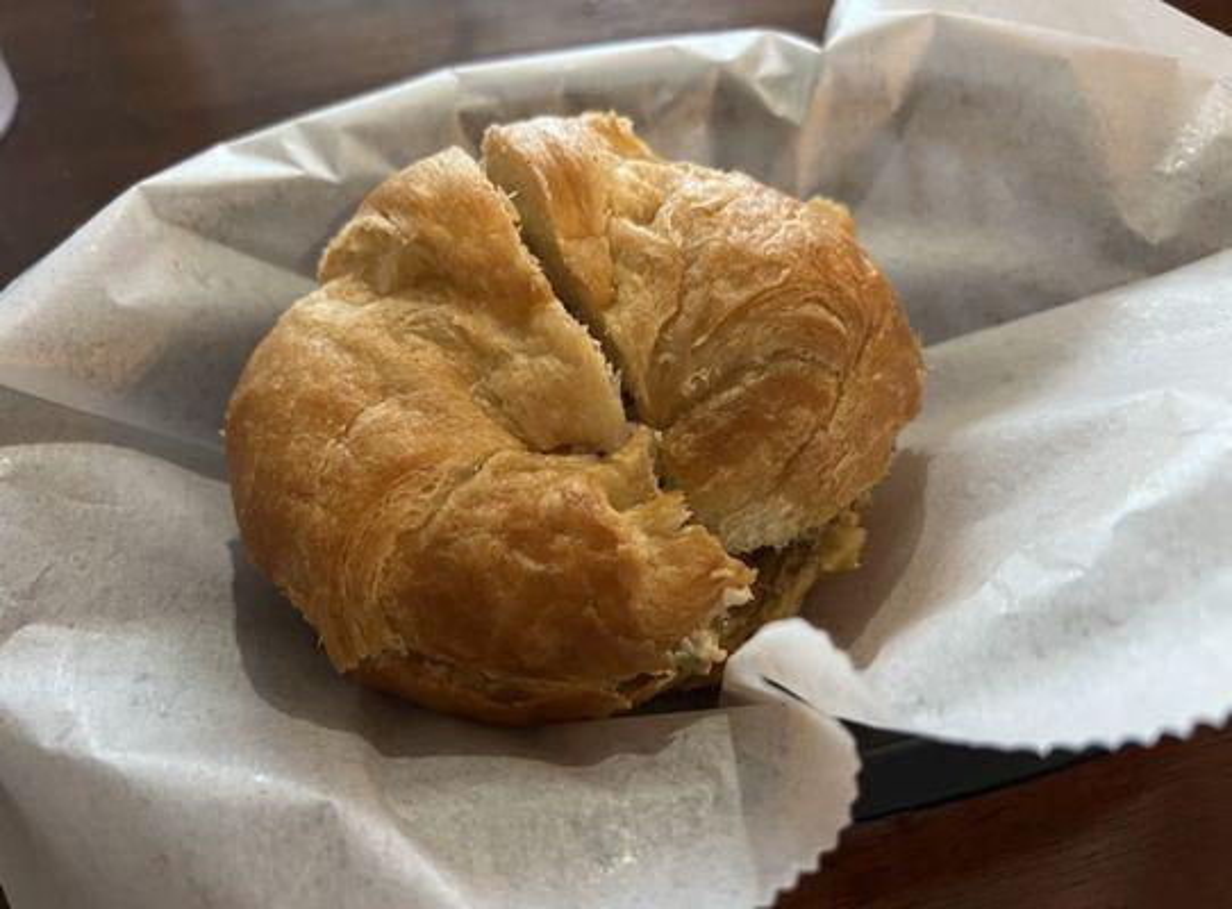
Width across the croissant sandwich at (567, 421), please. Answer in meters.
Maybe 0.135 m.
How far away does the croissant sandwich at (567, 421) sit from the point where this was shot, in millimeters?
It's 360 mm away.
